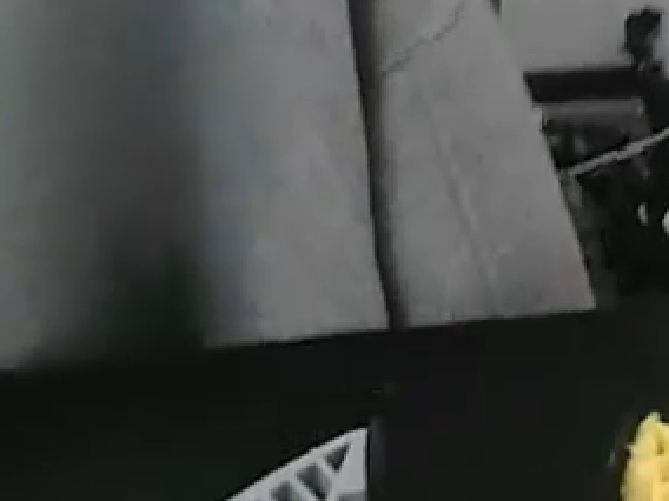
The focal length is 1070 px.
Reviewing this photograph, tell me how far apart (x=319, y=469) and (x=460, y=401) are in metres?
0.300

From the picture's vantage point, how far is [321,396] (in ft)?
1.357

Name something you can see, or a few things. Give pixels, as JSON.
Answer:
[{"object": "grey sofa", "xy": [69, 19]}]

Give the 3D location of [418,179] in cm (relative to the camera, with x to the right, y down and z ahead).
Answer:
(3.9, -3.3, 50.3)

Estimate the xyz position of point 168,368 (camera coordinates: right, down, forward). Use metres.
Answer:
(-0.064, 0.046, 0.429)

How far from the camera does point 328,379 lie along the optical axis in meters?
0.419

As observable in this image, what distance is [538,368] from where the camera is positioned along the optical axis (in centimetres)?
41.8

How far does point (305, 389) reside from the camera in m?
0.417

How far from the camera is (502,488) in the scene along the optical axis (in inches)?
14.97

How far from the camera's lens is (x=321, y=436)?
0.403 meters

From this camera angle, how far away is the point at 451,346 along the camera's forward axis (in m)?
0.427

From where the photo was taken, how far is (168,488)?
0.390 metres
